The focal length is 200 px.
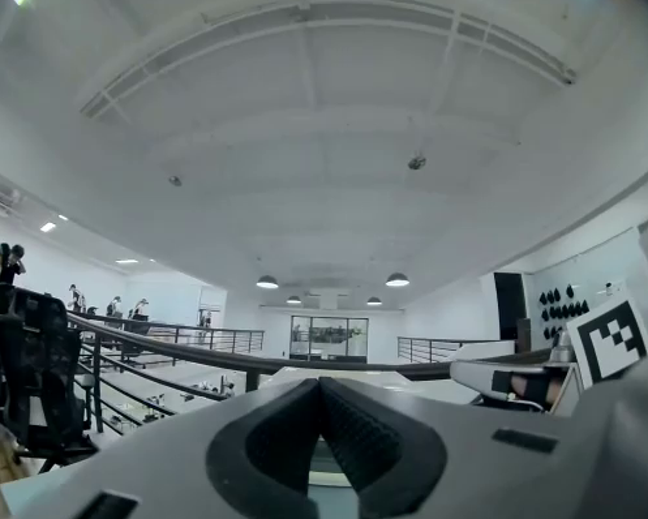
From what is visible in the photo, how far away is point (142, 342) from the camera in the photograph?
0.815 m

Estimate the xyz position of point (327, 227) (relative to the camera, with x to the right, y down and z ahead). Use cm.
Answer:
(8.5, -68.2, 418.8)

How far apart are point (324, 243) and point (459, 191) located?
2.980 m

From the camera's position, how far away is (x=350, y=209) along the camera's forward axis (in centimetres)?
370.3

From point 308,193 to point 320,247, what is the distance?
1.650 metres

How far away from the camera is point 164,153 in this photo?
233.1cm

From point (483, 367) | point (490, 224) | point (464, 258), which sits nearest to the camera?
point (483, 367)

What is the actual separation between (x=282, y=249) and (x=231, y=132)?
9.872 feet

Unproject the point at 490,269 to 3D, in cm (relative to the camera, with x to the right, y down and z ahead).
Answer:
(278.1, 9.8, 275.4)

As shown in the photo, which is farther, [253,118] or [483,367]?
[253,118]

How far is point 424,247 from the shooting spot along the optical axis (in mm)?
4573

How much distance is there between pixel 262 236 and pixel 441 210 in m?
3.799

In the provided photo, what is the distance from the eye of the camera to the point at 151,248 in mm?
2581

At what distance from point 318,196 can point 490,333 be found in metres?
3.952

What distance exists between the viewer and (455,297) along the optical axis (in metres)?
3.848

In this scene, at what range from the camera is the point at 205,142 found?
7.647ft

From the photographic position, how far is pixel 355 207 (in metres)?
3.664

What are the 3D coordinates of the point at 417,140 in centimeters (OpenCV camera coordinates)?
(124.4, -160.5, 233.1)

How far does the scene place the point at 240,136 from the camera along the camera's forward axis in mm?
2341

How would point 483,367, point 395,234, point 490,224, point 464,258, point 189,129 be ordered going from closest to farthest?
point 483,367 < point 189,129 < point 490,224 < point 464,258 < point 395,234

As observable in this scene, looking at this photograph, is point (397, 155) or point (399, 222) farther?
point (399, 222)

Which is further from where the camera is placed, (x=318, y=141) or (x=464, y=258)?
(x=464, y=258)

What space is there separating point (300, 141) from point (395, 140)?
1257mm
